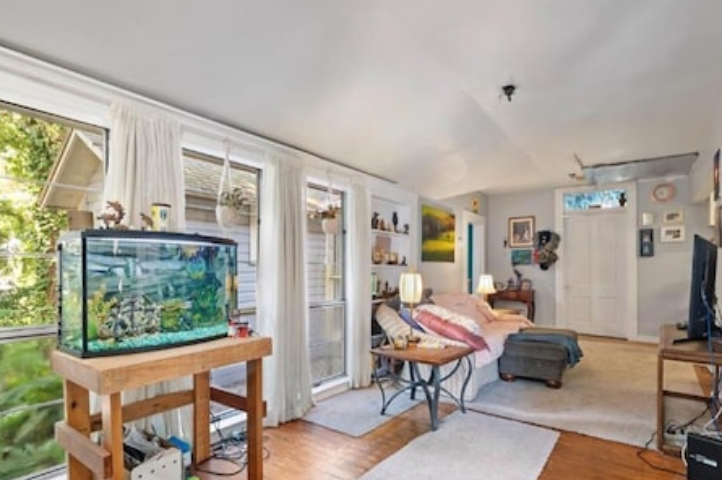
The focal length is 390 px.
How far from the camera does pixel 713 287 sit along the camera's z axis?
2.61 metres

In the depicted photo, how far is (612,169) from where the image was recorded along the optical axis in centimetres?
538

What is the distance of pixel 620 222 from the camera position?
6.29 meters

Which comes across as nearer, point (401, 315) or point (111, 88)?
point (111, 88)

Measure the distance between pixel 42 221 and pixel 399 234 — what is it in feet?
11.5

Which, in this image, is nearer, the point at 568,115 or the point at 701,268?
the point at 701,268

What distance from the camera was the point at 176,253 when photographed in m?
2.08

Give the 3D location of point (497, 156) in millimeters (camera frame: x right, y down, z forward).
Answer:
(1596, -946, 4668)

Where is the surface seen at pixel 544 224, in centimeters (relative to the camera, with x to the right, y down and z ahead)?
(325, -23, 694)

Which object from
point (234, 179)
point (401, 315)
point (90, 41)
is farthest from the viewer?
point (401, 315)

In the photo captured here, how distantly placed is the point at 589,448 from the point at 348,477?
1640 millimetres

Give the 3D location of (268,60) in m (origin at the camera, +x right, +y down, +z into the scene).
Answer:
(-0.54, -1.03, 2.43)

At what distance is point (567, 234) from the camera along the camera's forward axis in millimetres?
6708

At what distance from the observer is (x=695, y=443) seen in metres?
2.06

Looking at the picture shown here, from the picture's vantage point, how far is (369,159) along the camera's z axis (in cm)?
397

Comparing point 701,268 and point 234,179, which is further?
point 234,179

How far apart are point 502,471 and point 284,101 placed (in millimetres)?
2764

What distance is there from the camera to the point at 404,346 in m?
3.23

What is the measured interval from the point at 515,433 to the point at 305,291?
1.98m

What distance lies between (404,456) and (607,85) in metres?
3.14

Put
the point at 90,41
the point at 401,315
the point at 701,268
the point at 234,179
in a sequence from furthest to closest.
1. the point at 401,315
2. the point at 234,179
3. the point at 701,268
4. the point at 90,41

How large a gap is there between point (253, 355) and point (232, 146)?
1.65 meters

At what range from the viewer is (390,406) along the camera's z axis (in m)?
3.40
